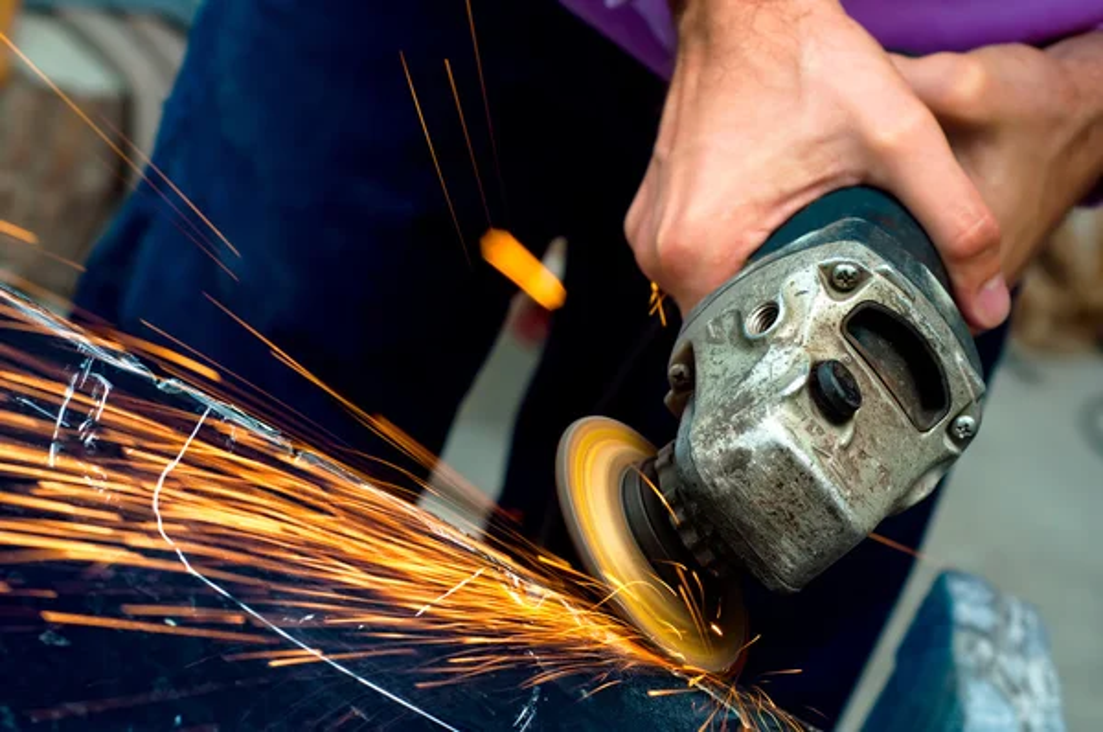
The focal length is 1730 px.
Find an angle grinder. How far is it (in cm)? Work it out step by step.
Location: (780, 427)
Edge pixels: (622, 611), (931, 243)
Size in pixels = √((931 − 622)² + (611 − 243)²) = 481 px
Physical size ≈ 15.7 cm
Depth = focal length × physical size ÷ size in pixels = 1730 × 15.7 ÷ 481 = 56.5 cm
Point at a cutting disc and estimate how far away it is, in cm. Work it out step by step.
Location: (622, 560)
Edge pixels: (565, 433), (721, 672)
Size in pixels = √((721 − 565)² + (672 − 433)²) = 285 px
Physical size ≈ 10.1 cm
Depth = focal length × physical size ÷ size in pixels = 1730 × 10.1 ÷ 285 = 61.3 cm
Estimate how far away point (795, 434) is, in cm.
53.7
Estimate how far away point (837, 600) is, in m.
0.76
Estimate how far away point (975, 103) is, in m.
0.62
